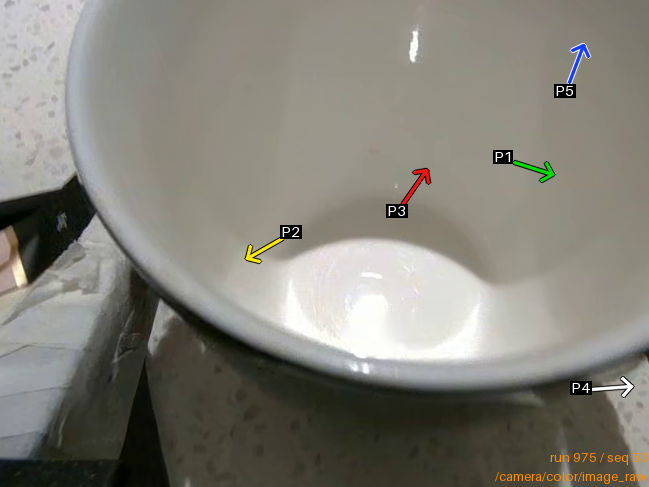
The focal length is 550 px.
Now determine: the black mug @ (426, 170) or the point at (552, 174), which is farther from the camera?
the black mug @ (426, 170)
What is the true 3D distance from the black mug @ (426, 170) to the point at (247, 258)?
around 1.9in
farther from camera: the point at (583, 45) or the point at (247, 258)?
the point at (247, 258)
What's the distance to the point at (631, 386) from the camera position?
around 5.5in
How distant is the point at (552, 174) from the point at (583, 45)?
around 1.0in
